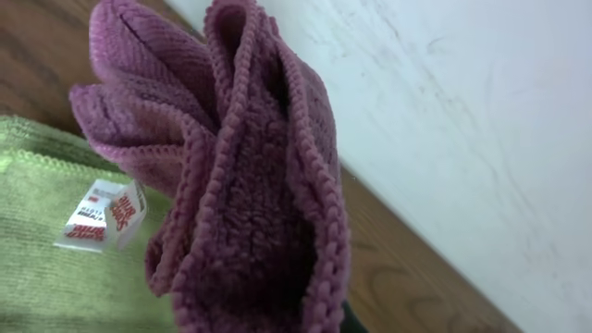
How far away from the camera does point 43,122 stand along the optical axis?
214 millimetres

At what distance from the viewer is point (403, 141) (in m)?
0.363

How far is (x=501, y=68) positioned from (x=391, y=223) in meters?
0.265

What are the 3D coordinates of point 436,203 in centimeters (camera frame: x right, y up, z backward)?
(20.3, -5.2, -44.1)

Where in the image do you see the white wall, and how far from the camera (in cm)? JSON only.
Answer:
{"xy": [462, 110], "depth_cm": 30.4}

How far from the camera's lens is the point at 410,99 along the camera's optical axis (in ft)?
1.028

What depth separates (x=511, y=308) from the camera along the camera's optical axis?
0.657 meters

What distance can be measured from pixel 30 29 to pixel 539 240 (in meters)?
0.632

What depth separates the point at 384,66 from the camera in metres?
0.292

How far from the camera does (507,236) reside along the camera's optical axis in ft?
1.488

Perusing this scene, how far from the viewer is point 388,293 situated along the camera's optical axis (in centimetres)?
43.2

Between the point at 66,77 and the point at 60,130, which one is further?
the point at 66,77

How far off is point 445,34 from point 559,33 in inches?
3.07

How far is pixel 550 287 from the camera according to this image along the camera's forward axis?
53.2cm

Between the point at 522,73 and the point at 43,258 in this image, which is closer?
the point at 43,258

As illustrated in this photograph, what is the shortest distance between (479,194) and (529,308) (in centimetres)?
42.8

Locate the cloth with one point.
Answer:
[250, 185]

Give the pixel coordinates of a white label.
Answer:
[102,215]

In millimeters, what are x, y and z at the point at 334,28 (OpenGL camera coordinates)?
(33, 128, -275)

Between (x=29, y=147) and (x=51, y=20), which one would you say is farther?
(x=51, y=20)
